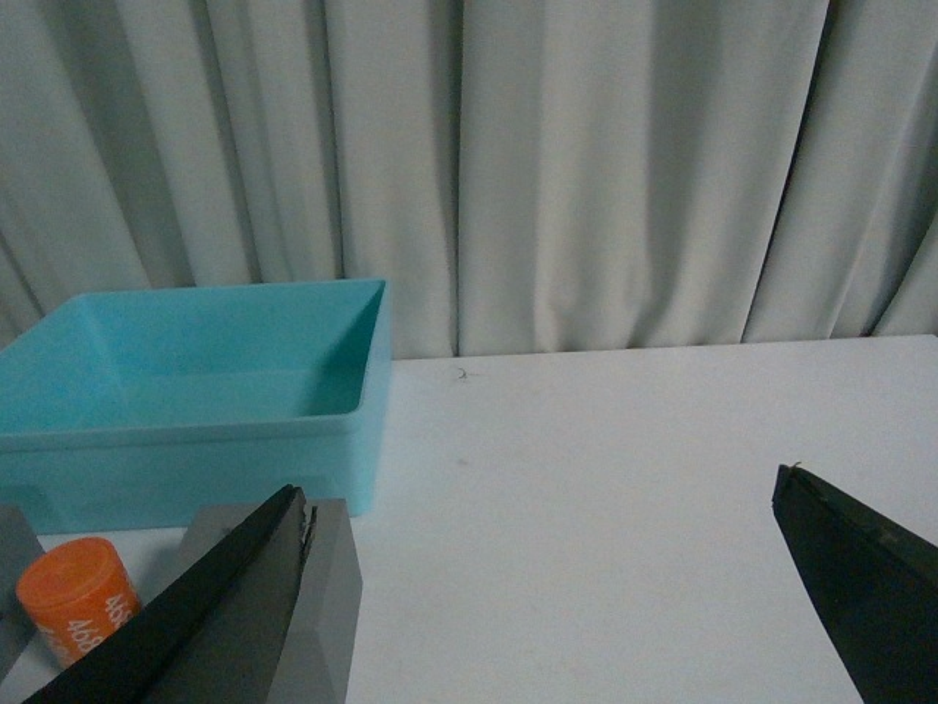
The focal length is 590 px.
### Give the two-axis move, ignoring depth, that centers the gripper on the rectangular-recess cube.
Left 8.1 cm and down 19.1 cm.

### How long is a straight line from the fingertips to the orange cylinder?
31.0 cm.

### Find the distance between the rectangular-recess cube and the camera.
30.2 cm.

